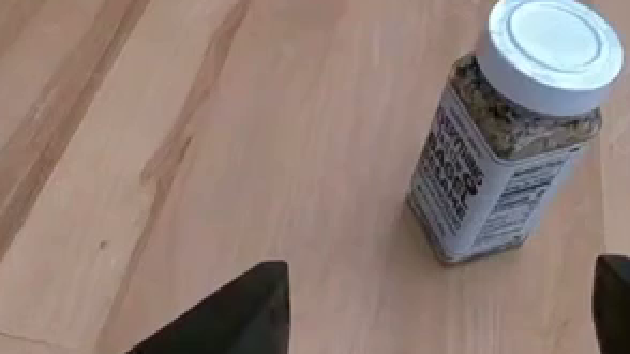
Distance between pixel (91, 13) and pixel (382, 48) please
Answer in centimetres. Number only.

14.4

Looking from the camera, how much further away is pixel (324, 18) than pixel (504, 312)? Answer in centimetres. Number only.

9.0

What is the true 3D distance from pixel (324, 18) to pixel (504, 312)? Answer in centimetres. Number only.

17.8

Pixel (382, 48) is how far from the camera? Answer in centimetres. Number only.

35.4

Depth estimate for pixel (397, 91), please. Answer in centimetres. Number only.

33.8

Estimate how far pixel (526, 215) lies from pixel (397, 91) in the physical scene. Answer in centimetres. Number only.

10.4

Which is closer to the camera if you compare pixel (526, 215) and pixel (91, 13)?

pixel (526, 215)

